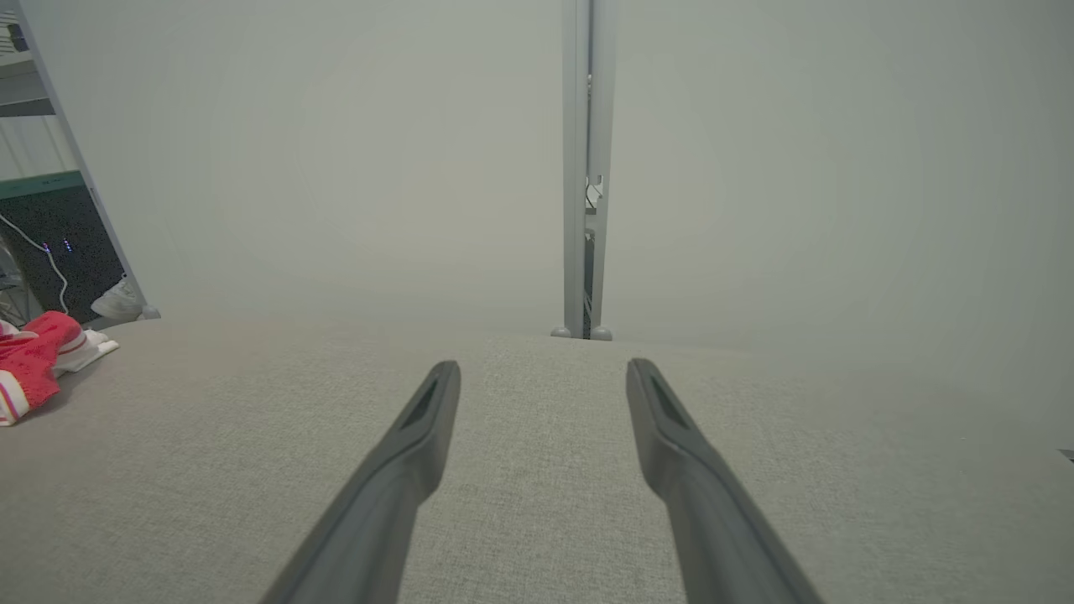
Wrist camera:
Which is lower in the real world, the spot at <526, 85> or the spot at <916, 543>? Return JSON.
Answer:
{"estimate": "spot at <916, 543>"}
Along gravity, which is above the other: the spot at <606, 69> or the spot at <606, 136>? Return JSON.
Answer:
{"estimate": "spot at <606, 69>"}
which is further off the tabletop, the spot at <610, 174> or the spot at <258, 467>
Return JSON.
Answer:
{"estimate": "spot at <610, 174>"}
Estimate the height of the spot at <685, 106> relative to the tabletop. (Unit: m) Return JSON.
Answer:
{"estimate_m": 0.240}
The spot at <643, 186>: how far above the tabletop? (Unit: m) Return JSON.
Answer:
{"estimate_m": 0.132}
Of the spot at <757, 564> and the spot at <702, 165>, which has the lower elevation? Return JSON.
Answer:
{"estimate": "spot at <757, 564>"}
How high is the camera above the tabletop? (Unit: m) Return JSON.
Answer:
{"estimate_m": 0.196}
